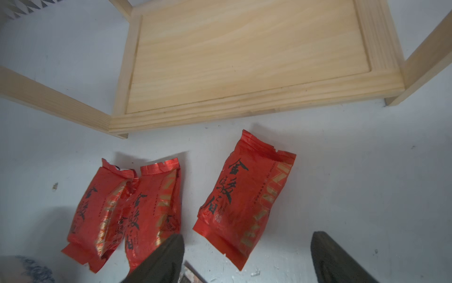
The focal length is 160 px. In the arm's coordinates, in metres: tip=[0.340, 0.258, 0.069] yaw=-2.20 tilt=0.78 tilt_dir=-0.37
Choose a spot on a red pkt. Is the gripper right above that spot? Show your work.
Red pkt: pixel (234, 211)
Where the gripper would land: (245, 228)
Offset right in the image ~ -0.008 m
Offset up in the image ~ 0.011 m
Image right, in the arm's axes = (cos(yaw), sin(yaw)) = (cos(-2.20), sin(-2.20)) = (-0.589, -0.808)
Image up, in the arm's axes = (-sin(yaw), cos(yaw)) = (0.808, -0.589)
Move = offset right * image right + offset up * image up = -0.008 * (-0.589, -0.808) + 0.011 * (0.808, -0.589) = (0.014, 0.000) m
Goal = tip + move = (0.340, 0.258) + (0.014, 0.000) = (0.354, 0.258) m
Length of the move = sqrt(0.014**2 + 0.000**2) = 0.014 m
Lined up (within 0.02 m)? 0.014 < 0.02, so yes
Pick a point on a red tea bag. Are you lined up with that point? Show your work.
Red tea bag: pixel (154, 216)
Where the gripper would land: (245, 228)
Offset right in the image ~ -0.084 m
Offset up in the image ~ 0.005 m
Image right, in the arm's axes = (cos(yaw), sin(yaw)) = (cos(-2.20), sin(-2.20)) = (-0.589, -0.808)
Image up, in the arm's axes = (-sin(yaw), cos(yaw)) = (0.808, -0.589)
Move = offset right * image right + offset up * image up = -0.084 * (-0.589, -0.808) + 0.005 * (0.808, -0.589) = (0.054, 0.065) m
Goal = tip + move = (0.340, 0.258) + (0.054, 0.065) = (0.394, 0.323) m
Length of the move = sqrt(0.054**2 + 0.065**2) = 0.085 m
Lined up (within 0.02 m)? 0.085 >= 0.02, so no
